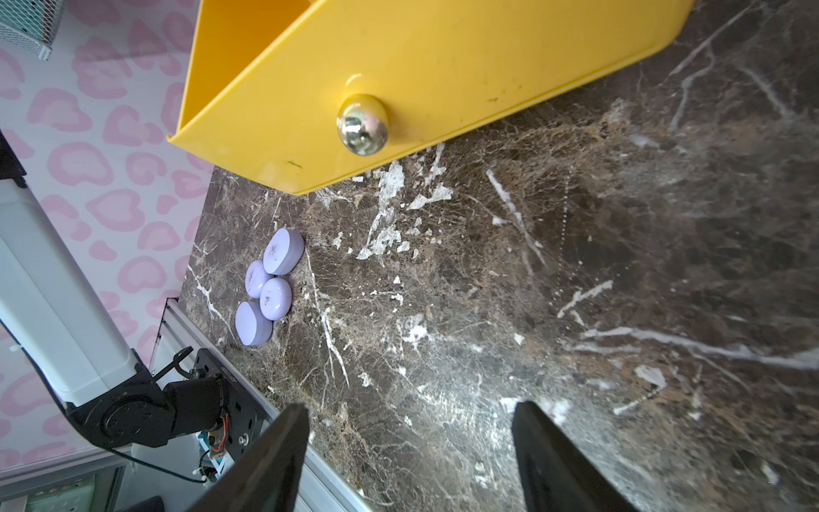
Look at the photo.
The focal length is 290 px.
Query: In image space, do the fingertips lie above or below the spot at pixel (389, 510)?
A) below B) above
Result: B
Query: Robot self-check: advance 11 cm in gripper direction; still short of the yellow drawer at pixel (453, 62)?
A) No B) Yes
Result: A
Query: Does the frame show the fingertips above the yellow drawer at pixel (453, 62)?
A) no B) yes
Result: A
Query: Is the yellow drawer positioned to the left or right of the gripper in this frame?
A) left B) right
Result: B
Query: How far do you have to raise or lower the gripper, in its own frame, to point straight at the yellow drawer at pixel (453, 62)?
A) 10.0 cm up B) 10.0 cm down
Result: A
